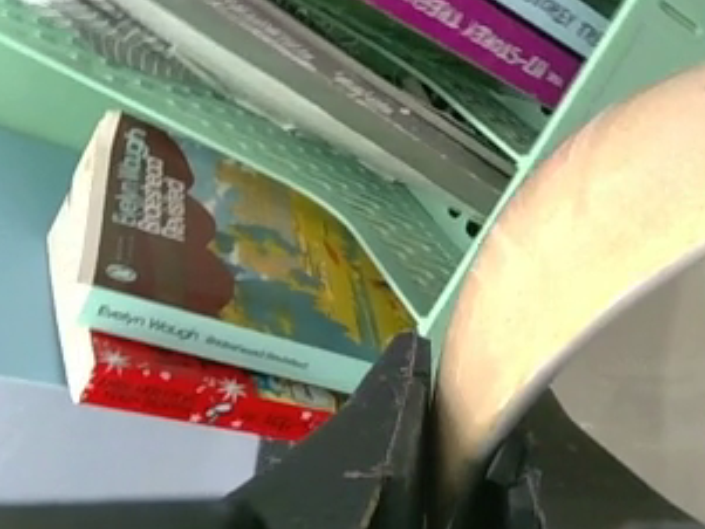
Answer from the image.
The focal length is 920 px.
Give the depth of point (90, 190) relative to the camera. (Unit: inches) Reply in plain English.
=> Close to 15.8 inches.
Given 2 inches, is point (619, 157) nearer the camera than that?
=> no
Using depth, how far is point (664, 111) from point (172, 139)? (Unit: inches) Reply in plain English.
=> About 14.7 inches apart.
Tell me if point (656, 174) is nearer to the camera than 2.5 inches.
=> no
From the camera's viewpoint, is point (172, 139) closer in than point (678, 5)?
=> no
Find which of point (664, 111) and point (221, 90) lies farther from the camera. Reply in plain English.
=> Probably point (221, 90).
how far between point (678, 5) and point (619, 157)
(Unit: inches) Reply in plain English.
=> Roughly 10.3 inches.
